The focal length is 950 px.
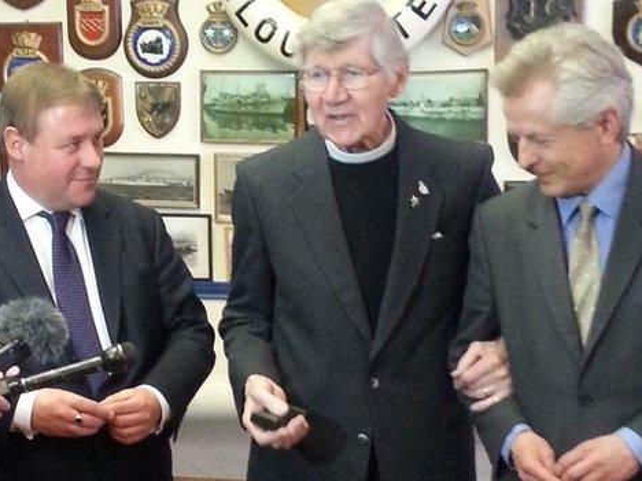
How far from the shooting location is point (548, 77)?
1542 mm

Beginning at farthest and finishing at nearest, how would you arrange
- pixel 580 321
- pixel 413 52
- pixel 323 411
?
pixel 413 52 > pixel 323 411 > pixel 580 321

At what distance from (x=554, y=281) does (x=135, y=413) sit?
88 centimetres

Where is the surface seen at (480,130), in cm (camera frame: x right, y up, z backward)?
(50, 35, -298)

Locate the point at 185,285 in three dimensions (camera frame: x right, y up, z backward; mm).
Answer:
(-303, -102, -2146)

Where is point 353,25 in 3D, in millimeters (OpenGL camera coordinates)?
(59, 393, -1731)

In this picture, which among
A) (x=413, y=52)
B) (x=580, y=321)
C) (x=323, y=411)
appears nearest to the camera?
(x=580, y=321)

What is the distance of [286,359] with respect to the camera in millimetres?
1929

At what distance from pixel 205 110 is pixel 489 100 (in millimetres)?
939

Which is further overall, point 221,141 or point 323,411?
point 221,141

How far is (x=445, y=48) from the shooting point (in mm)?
2968

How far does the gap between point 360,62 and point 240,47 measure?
1.44 meters

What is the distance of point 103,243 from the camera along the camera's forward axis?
2053mm

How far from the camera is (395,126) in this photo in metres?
1.90

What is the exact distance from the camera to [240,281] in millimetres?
1939

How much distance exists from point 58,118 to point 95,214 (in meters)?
0.23

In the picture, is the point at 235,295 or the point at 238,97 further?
the point at 238,97

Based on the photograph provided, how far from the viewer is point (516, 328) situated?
166 centimetres

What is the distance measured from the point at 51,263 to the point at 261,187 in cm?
48

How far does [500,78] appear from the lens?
162cm

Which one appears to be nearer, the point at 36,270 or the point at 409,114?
the point at 36,270

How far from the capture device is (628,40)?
2831 mm

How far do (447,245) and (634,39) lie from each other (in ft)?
4.41
